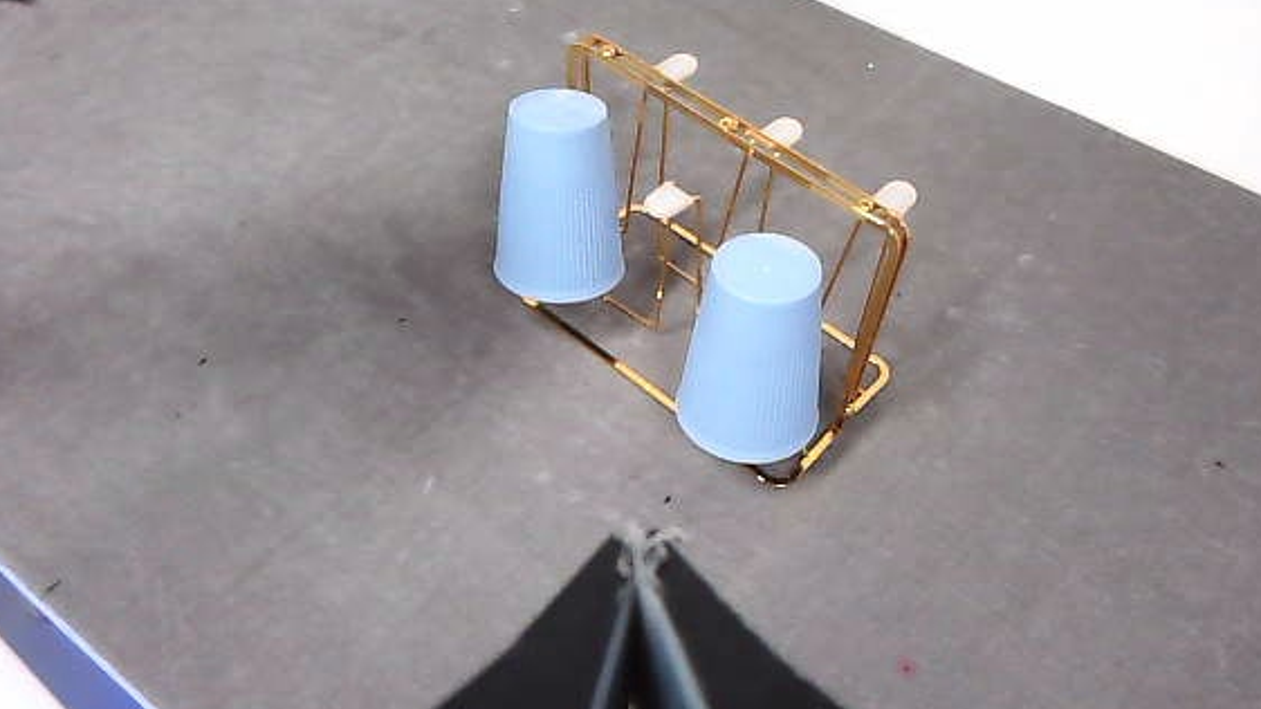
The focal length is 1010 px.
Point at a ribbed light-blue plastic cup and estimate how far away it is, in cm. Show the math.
Pixel: (562, 243)
Edges: (558, 88), (558, 301)
Span in the image = 301 − 88 = 213 px
Physical span ≈ 11.9 cm
Distance = focal length × physical span ÷ span in the image = 1010 × 11.9 ÷ 213 = 56.4 cm
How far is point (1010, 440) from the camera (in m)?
0.628
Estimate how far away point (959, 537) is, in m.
0.585
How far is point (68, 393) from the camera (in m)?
0.602
